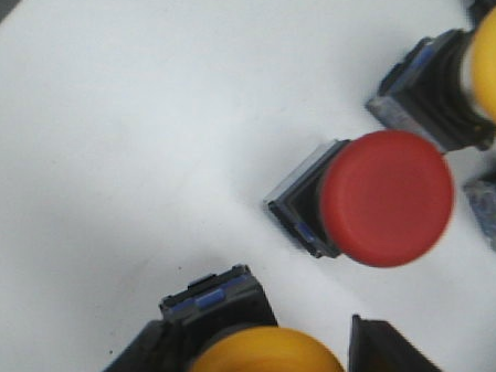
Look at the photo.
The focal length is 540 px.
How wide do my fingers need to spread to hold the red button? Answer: 37 mm
